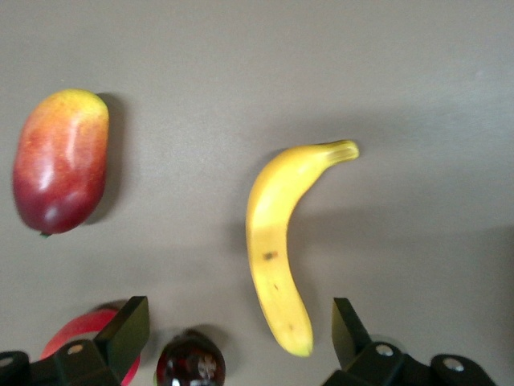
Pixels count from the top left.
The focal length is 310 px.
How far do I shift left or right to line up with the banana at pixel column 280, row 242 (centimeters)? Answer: right 2.7 centimeters
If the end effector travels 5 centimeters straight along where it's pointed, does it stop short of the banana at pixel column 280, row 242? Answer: yes
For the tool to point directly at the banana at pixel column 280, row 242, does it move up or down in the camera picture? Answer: up
